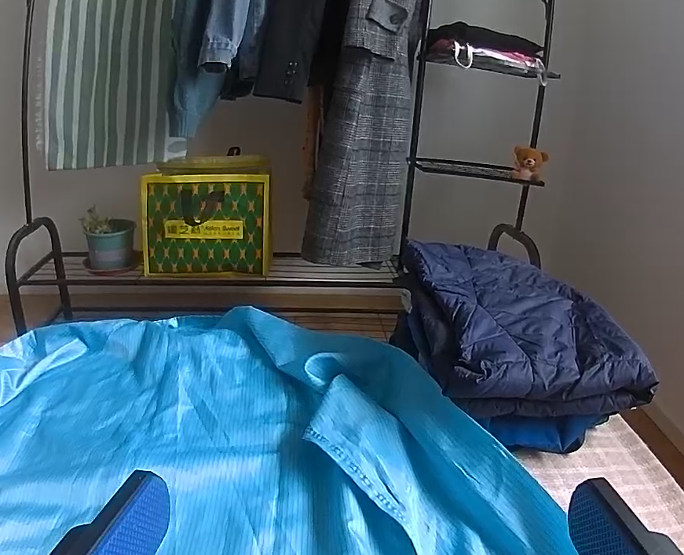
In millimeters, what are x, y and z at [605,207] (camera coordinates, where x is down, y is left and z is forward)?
(-260, -891, 1473)

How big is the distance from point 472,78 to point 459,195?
0.418 meters

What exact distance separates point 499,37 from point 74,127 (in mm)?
1117

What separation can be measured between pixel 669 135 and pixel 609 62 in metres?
0.441

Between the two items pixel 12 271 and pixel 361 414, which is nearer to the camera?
pixel 361 414

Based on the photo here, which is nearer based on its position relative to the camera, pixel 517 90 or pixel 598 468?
pixel 598 468

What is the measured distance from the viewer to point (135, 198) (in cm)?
153.7

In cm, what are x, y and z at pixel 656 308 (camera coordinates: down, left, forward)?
(6.5, -90.5, 118.8)

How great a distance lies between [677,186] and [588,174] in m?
0.478

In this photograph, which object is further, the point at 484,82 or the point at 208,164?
the point at 484,82

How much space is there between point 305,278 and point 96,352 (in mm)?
673

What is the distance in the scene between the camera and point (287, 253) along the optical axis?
1.447 meters

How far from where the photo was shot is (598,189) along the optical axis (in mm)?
1510

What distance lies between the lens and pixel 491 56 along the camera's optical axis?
107.7cm

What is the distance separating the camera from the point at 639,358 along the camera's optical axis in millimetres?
492

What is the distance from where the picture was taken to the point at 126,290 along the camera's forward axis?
4.886ft

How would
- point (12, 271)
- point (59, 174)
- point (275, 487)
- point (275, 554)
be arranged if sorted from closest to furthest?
point (275, 554), point (275, 487), point (12, 271), point (59, 174)

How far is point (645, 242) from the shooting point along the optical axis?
125.5cm

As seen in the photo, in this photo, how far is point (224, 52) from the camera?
2.834 feet

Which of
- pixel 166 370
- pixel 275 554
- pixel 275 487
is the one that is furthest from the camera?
pixel 166 370

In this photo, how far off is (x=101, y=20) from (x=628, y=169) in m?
1.597

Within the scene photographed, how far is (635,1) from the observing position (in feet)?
3.945

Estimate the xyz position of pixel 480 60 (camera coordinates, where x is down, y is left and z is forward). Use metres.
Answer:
(-0.544, -0.333, 1.084)
